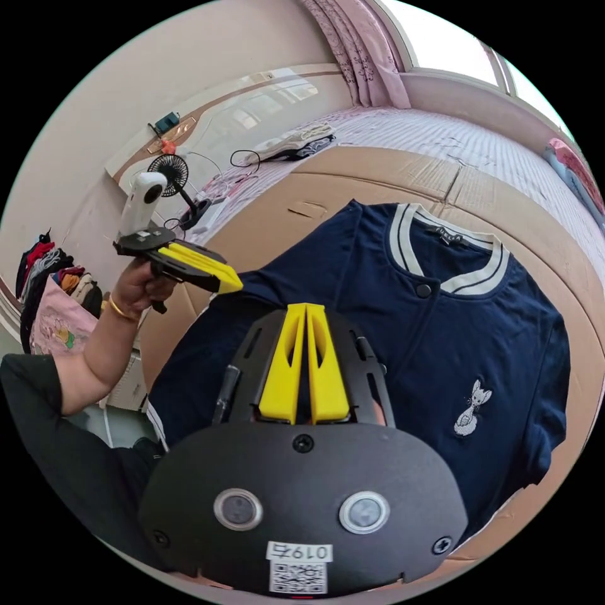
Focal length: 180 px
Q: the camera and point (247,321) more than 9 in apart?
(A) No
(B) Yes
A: B
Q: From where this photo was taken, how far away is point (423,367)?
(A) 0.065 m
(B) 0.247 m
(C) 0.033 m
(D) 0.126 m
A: B
